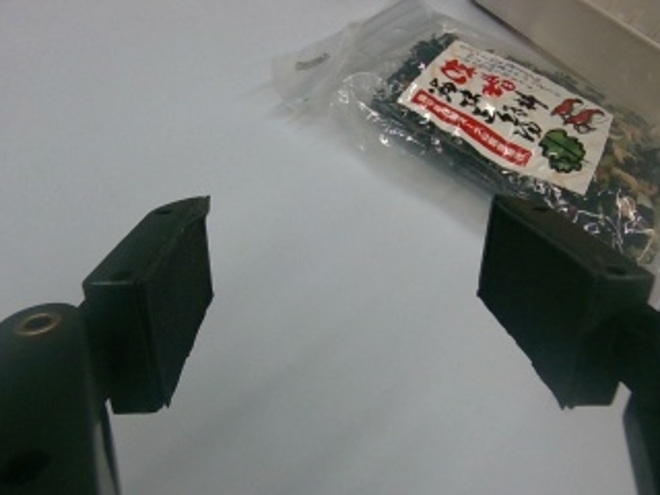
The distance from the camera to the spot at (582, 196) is 25.0 cm.
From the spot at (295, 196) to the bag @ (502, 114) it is 14.2 cm.
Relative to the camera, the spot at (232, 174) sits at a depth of 24.7 cm.
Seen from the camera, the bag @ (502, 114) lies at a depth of 28.2 cm.
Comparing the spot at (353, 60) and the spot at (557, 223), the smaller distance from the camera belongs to the spot at (557, 223).
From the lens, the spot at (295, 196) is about 24.6 cm away.
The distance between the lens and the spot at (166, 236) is 8.7 cm.
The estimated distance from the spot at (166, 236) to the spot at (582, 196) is 23.8 cm.
